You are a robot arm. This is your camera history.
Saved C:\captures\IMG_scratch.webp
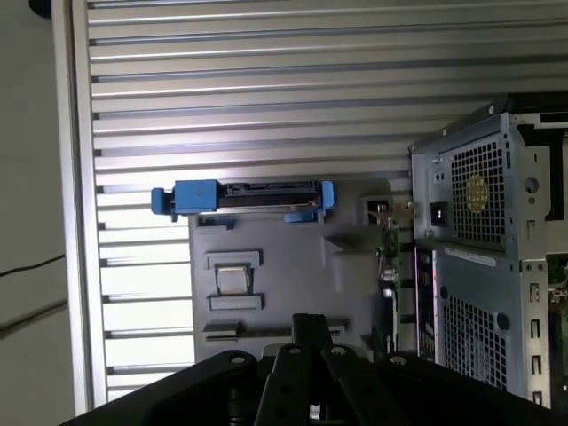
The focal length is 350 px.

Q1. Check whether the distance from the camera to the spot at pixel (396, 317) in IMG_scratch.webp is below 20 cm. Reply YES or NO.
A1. NO.

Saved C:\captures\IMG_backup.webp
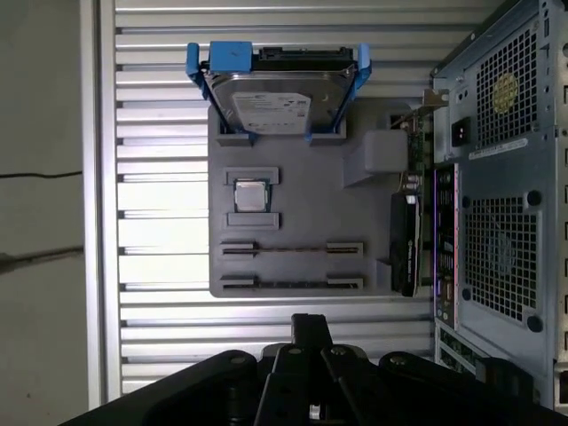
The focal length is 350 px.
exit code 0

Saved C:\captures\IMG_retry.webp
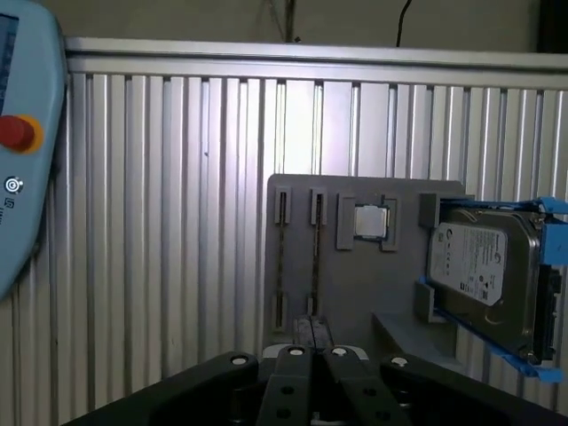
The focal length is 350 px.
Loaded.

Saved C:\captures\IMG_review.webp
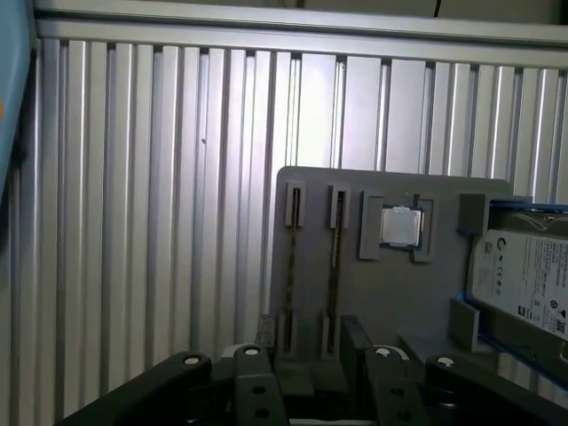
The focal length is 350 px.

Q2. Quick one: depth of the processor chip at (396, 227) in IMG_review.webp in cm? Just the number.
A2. 29.7

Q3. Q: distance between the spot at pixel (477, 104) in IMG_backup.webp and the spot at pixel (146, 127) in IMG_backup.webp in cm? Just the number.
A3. 32.9

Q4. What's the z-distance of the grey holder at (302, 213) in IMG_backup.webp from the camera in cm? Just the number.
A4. 37.0

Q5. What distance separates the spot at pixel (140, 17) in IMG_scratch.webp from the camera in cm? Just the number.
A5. 37.5

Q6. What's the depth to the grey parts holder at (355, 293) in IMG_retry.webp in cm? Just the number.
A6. 37.1

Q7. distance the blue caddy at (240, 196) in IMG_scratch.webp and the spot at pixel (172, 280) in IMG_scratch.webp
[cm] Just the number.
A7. 19.8

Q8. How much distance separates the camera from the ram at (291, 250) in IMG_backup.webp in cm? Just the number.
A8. 36.7

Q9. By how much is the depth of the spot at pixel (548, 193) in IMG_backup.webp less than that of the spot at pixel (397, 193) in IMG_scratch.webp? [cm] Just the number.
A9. 16.6

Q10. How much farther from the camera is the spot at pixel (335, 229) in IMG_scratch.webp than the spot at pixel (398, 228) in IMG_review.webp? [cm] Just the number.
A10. 7.5

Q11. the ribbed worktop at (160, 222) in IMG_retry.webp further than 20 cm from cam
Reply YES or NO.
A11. YES.

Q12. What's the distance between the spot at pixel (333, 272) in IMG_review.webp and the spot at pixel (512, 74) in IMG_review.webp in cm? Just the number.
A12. 23.5

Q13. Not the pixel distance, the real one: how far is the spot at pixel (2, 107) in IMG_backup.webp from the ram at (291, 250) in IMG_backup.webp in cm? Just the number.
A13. 126.6

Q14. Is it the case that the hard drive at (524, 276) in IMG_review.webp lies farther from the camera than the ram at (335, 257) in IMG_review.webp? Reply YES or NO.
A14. NO.

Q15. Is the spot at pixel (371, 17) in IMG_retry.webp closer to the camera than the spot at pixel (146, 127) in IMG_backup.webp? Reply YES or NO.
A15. NO.

